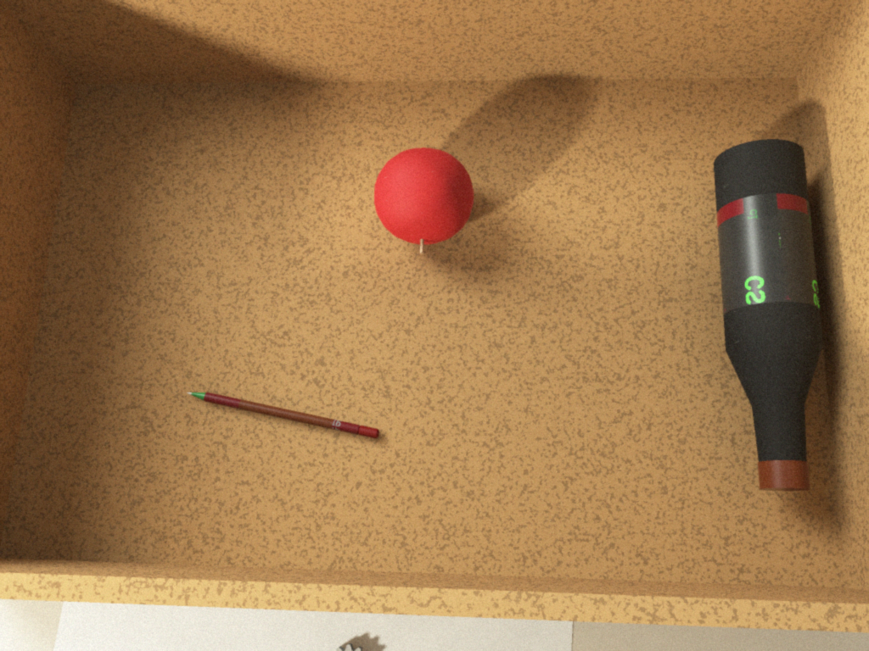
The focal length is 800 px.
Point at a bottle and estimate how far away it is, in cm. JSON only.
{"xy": [770, 297], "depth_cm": 51.2}
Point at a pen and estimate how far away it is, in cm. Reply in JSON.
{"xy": [288, 414], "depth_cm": 56.5}
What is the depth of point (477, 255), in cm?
59.5
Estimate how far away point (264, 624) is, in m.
0.539
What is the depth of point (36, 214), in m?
0.600
